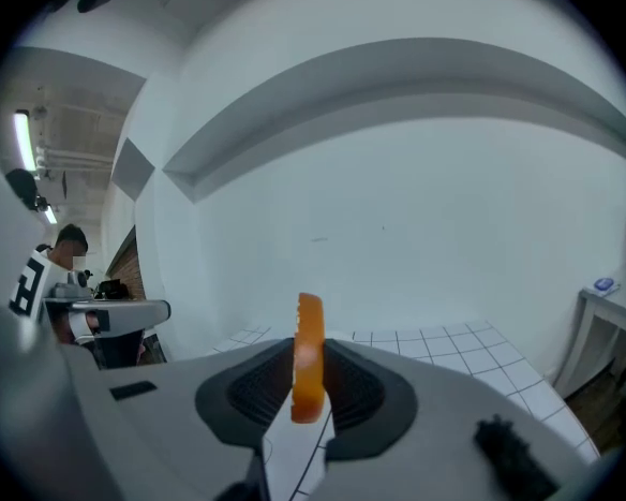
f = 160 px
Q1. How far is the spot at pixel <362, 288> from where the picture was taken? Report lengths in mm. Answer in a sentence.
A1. The spot at pixel <362, 288> is at a depth of 409 millimetres.

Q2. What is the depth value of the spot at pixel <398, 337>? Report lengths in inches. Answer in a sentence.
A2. Seen from the camera, the spot at pixel <398, 337> lies at a depth of 14.2 inches.

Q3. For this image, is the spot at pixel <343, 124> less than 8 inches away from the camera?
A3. no

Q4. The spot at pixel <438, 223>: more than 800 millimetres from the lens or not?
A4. no

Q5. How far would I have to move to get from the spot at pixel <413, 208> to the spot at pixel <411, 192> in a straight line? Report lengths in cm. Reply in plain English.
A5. Straight-line distance, the spot at pixel <413, 208> to the spot at pixel <411, 192>: 3.9 centimetres.

